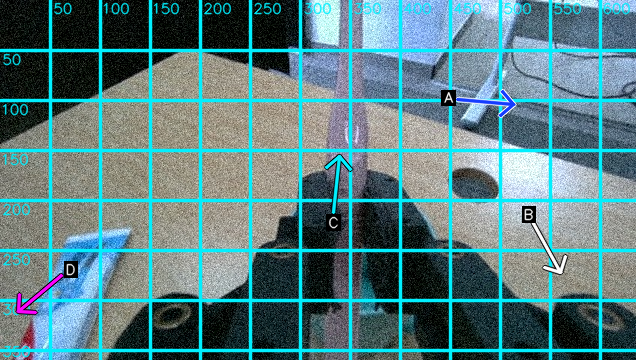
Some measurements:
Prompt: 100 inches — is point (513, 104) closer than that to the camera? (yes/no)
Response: Yes

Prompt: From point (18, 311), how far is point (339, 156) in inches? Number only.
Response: 13.3

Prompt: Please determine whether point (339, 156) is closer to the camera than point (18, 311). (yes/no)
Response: Yes

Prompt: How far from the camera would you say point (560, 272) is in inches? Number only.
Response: 10.5

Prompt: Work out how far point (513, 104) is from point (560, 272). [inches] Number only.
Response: 56.7

